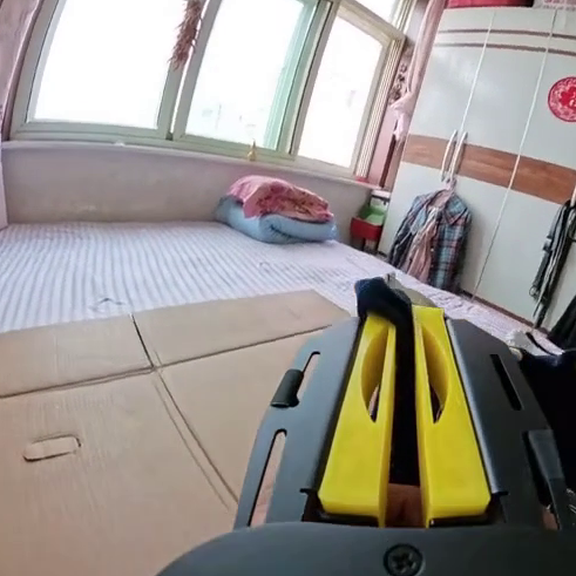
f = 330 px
**I'm trying to tell which is farther from the camera, the surface at column 455, row 285 or the surface at column 346, row 170.**
the surface at column 346, row 170

**camera to the surface at column 268, row 330 distance pls**
108 cm

**What distance separates the surface at column 248, row 32 from the camera?**
229 cm

**distance from camera to the surface at column 269, row 226?**
210 cm

**How far is the surface at column 455, row 285 to the surface at column 346, row 170?**
175 cm

